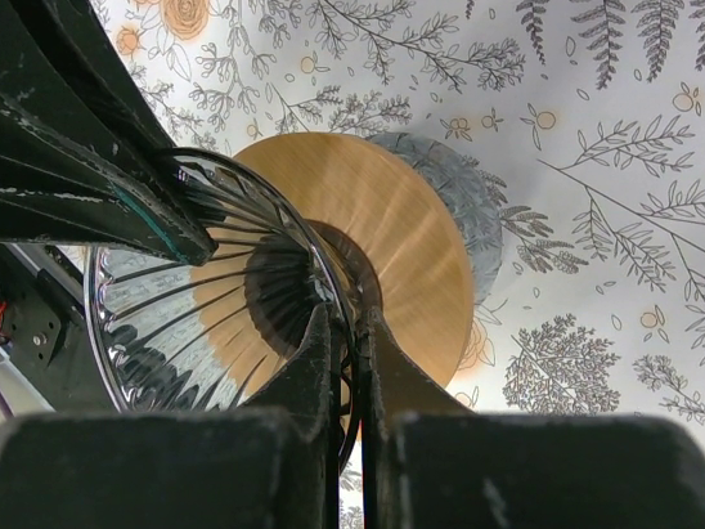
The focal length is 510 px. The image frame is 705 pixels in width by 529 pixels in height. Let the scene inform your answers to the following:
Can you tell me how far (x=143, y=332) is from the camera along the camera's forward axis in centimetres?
18.5

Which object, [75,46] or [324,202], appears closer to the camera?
[75,46]

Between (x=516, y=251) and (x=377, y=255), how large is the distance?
0.373ft

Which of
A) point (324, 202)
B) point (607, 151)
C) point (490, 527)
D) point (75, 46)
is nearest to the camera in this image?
point (490, 527)

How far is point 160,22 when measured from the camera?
0.324m

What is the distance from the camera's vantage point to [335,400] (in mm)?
83

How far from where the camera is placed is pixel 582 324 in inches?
9.93

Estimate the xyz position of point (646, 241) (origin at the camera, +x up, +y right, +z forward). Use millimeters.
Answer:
(11, 137, 230)

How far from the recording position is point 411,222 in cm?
16.6

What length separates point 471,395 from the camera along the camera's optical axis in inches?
11.37

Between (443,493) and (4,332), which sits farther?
(4,332)

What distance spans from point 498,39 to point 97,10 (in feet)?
0.909

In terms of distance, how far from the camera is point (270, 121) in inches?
12.01

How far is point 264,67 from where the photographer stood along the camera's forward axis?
298 mm

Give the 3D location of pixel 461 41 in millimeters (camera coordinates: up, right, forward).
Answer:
(110, 54, 246)

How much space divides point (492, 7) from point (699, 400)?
21.2 cm

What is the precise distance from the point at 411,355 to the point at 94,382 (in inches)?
14.35

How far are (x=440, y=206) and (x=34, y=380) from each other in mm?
471

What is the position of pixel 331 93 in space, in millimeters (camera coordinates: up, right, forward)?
(96, -12, 283)

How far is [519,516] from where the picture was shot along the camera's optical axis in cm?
3.0

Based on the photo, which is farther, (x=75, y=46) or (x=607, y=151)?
(x=607, y=151)

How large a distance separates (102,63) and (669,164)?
22.4 centimetres

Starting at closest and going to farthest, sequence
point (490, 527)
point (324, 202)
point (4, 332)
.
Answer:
point (490, 527) → point (324, 202) → point (4, 332)
